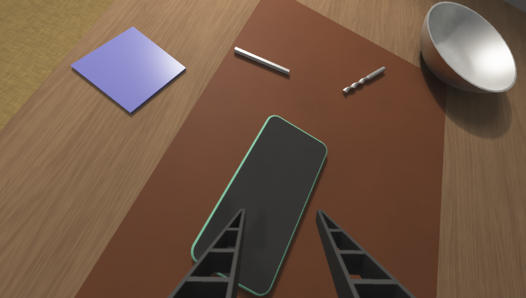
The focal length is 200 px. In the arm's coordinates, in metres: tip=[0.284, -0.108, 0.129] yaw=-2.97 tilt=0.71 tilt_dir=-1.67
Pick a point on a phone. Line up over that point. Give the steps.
Phone: pixel (267, 200)
Where the gripper would land if lowered vertically: (258, 212)
Offset right in the image: about 0.008 m
Offset up in the image: about 0.012 m
Image right, in the arm's axes = (cos(yaw), sin(yaw)) = (cos(-2.97), sin(-2.97)) = (-0.985, -0.171)
Image up, in the arm's axes = (-sin(yaw), cos(yaw)) = (0.171, -0.985)
Move = offset right * image right + offset up * image up = 0.008 * (-0.985, -0.171) + 0.012 * (0.171, -0.985) = (-0.006, -0.013) m
Target = tip + move = (0.284, -0.108) + (-0.006, -0.013) = (0.278, -0.121) m
Distance to move = sqrt((-0.006)^2 + (-0.013)^2) = 0.014 m
Lined up before the move (within 0.02 m)? 0.014 < 0.02, so yes
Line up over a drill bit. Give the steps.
Drill bit: pixel (364, 79)
Where the gripper would land if lowered vertically: (258, 212)
Offset right in the image: about 0.145 m
Offset up in the image: about 0.173 m
Image right, in the arm's axes = (cos(yaw), sin(yaw)) = (cos(-2.97), sin(-2.97)) = (-0.985, -0.171)
Image up, in the arm's axes = (-sin(yaw), cos(yaw)) = (0.171, -0.985)
Move = offset right * image right + offset up * image up = 0.145 * (-0.985, -0.171) + 0.173 * (0.171, -0.985) = (-0.113, -0.195) m
Target = tip + move = (0.284, -0.108) + (-0.113, -0.195) = (0.171, -0.303) m
Distance to move = sqrt((-0.113)^2 + (-0.195)^2) = 0.225 m
Lined up before the move (within 0.02 m)? 0.225 >= 0.02, so no
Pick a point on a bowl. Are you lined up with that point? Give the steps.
Bowl: pixel (466, 50)
Where the gripper would land if lowered vertically: (258, 212)
Offset right in the image: about 0.354 m
Offset up in the image: about 0.264 m
Image right, in the arm's axes = (cos(yaw), sin(yaw)) = (cos(-2.97), sin(-2.97)) = (-0.985, -0.171)
Image up, in the arm's axes = (-sin(yaw), cos(yaw)) = (0.171, -0.985)
Move = offset right * image right + offset up * image up = 0.354 * (-0.985, -0.171) + 0.264 * (0.171, -0.985) = (-0.304, -0.321) m
Target = tip + move = (0.284, -0.108) + (-0.304, -0.321) = (-0.020, -0.429) m
Distance to move = sqrt((-0.304)^2 + (-0.321)^2) = 0.442 m
Lined up (within 0.02 m)? 0.442 >= 0.02, so no
